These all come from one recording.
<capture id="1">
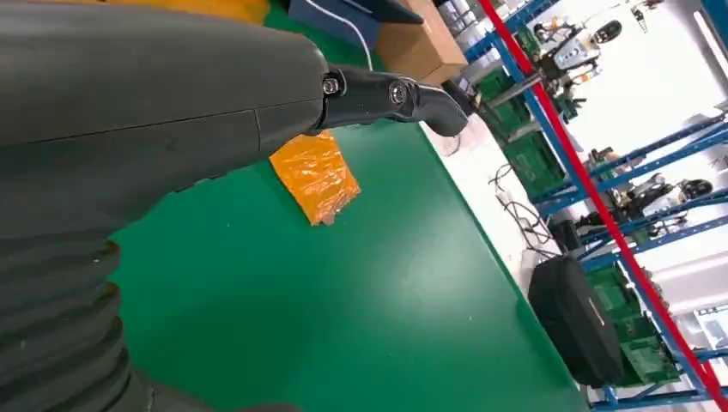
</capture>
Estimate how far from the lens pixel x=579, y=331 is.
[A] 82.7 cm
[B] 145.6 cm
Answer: A
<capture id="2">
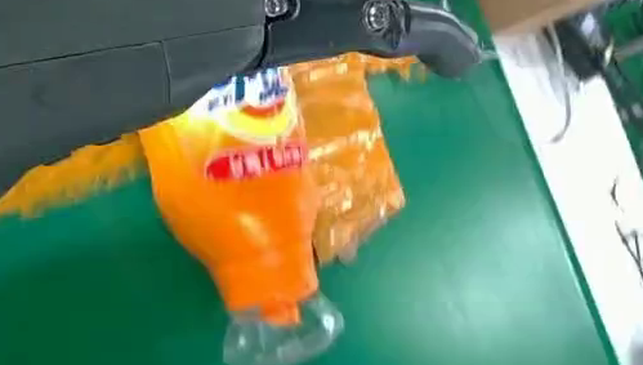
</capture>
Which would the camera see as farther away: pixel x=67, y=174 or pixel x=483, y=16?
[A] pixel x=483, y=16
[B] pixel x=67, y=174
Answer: A
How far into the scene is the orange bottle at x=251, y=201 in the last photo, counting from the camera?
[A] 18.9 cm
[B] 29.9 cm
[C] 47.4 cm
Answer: B
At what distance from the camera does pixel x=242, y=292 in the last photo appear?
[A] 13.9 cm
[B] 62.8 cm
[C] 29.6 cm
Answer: C
